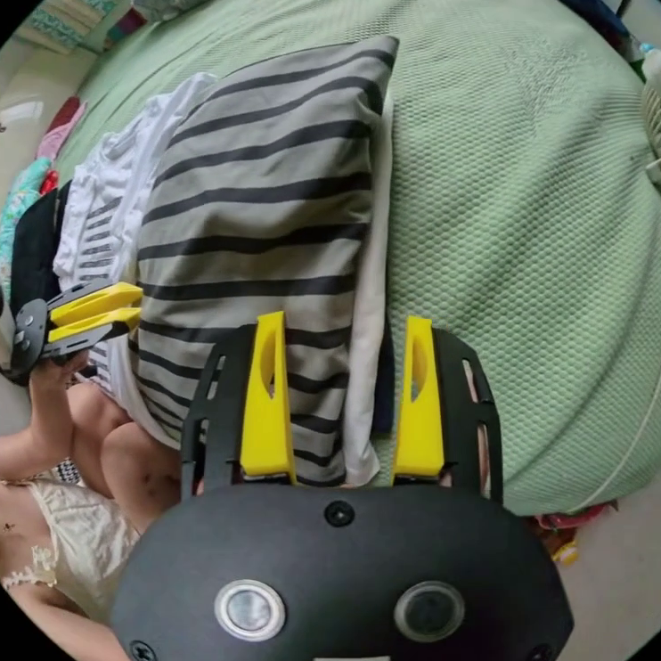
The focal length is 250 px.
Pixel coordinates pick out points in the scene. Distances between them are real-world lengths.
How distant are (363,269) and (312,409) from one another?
8.5 centimetres

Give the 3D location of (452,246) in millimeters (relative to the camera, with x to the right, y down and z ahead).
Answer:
(72, -50, 132)

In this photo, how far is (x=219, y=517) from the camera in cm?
4.4

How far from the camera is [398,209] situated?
14.3cm

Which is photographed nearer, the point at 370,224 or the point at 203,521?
the point at 203,521

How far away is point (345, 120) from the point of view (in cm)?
10.1

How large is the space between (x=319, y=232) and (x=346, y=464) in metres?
0.145

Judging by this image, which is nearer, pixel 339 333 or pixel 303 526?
pixel 303 526

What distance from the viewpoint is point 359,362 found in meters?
0.140

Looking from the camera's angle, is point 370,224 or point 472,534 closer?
point 472,534

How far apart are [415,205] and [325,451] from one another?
0.162 metres

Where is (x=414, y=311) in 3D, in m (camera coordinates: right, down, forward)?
(0.052, -0.012, 0.148)

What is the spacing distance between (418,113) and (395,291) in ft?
0.455

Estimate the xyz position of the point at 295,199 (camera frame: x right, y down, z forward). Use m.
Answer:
(-0.018, -0.064, 0.112)

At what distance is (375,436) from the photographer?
16.0 cm

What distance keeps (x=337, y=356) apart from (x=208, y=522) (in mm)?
103

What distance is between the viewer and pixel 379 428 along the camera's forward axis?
15.4cm

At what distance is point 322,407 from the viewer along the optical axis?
14.1 centimetres

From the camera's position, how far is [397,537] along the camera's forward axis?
1.58 inches

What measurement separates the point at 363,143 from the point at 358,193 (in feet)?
0.097

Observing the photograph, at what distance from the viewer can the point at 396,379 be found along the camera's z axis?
15.3cm
